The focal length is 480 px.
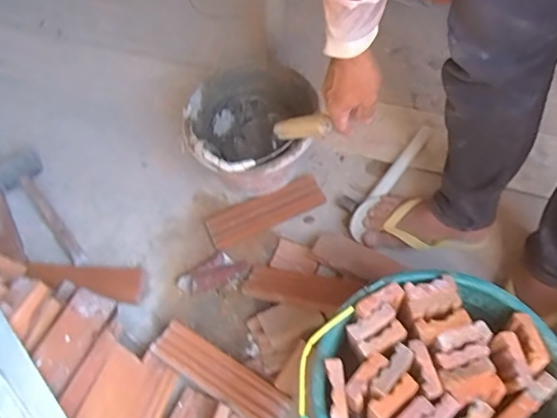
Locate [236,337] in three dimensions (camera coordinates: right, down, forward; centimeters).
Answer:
(-7.3, 22.1, 83.1)

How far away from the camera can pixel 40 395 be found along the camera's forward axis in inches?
23.33

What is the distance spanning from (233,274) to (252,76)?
1.285 feet

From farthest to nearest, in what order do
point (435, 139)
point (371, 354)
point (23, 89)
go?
1. point (23, 89)
2. point (435, 139)
3. point (371, 354)

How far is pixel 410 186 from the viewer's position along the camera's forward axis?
3.168ft

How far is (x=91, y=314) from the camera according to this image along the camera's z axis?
2.255 feet

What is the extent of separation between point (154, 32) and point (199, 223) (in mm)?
586

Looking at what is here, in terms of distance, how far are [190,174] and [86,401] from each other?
1.656ft

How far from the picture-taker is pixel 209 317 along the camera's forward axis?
0.846 metres

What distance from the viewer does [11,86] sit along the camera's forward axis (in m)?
1.133

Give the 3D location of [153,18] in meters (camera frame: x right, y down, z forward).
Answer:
(-0.330, -0.503, 1.256)

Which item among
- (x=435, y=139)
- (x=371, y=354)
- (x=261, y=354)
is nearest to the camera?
(x=371, y=354)

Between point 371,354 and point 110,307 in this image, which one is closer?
point 371,354

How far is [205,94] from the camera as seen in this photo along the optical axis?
0.904 metres

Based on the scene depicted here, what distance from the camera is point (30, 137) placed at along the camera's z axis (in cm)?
105.1

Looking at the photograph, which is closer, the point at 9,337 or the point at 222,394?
the point at 9,337

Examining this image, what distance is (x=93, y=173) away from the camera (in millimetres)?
1015

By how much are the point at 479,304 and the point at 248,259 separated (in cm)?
40.6

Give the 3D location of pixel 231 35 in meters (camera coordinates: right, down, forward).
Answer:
(-0.119, -0.436, 1.202)

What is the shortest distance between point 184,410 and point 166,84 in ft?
2.443

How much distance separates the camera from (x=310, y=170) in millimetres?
1003

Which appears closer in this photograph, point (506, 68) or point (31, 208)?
point (506, 68)

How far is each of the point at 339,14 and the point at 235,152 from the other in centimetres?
43.8
